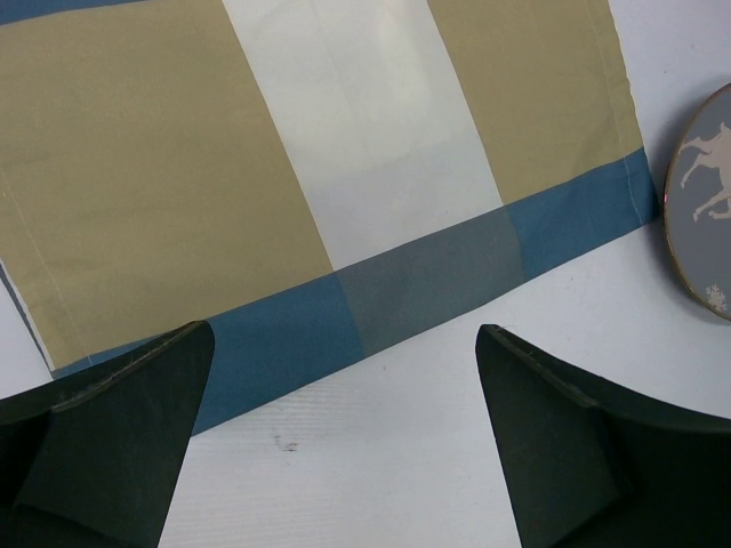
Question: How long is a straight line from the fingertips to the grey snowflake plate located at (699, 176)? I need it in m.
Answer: ~0.397m

